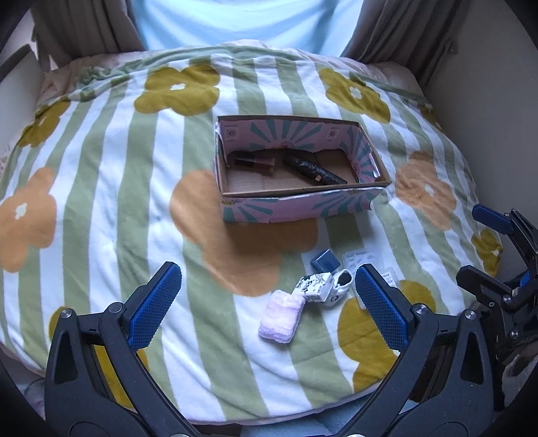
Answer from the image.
(1) Does the small blue box located at (325, 261) measure narrower than 1 inch?
Solution: nope
(2) Direction in the image for moving the cardboard box located at (339, 146) to the small blue box located at (325, 261)? Answer up or down.
Solution: down
